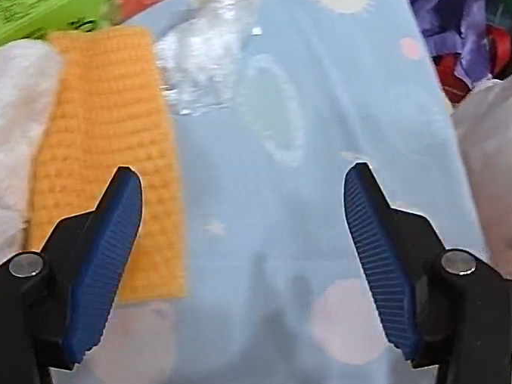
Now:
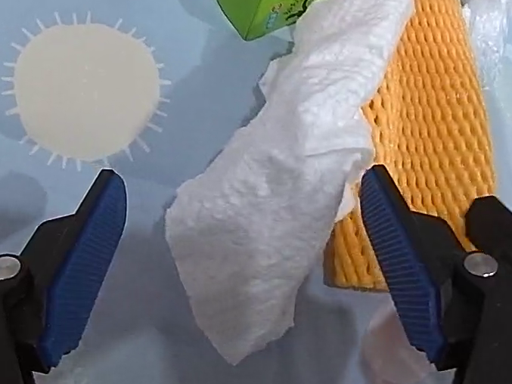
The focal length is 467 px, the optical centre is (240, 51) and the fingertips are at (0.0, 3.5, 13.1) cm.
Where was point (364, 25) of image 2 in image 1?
out of view
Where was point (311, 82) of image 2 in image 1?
out of view
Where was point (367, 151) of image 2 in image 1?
out of view
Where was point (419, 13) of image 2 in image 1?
[96, 54]
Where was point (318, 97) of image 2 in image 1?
out of view
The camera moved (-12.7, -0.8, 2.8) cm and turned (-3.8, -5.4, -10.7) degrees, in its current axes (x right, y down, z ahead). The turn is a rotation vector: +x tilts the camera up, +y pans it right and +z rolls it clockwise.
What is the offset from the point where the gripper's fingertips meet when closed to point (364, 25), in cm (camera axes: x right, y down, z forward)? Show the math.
Same point in image 1: out of view, so can't triangulate
Depth: about 15.2 cm
Right of the camera = (x - centre x) * depth / focal length = (364 - 240) * 15.2 / 467 = 4.0 cm
Down from the camera = (y - centre y) * depth / focal length = (25 - 51) * 15.2 / 467 = -0.8 cm
From the fingertips = (right, down, depth) - fingertips = (4.0, -0.8, 15.2) - (0.0, 3.5, 13.1) = (4.0, -4.3, 2.1) cm
Between the fingers? no
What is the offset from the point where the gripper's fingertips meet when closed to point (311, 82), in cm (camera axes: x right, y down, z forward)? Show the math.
Same point in image 1: out of view, so can't triangulate
Depth: about 13.6 cm
Right of the camera = (x - centre x) * depth / focal length = (311 - 240) * 13.6 / 467 = 2.1 cm
Down from the camera = (y - centre y) * depth / focal length = (82 - 51) * 13.6 / 467 = 0.9 cm
From the fingertips = (right, down, depth) - fingertips = (2.1, 0.9, 13.6) - (0.0, 3.5, 13.1) = (2.1, -2.6, 0.5) cm
Between the fingers? no
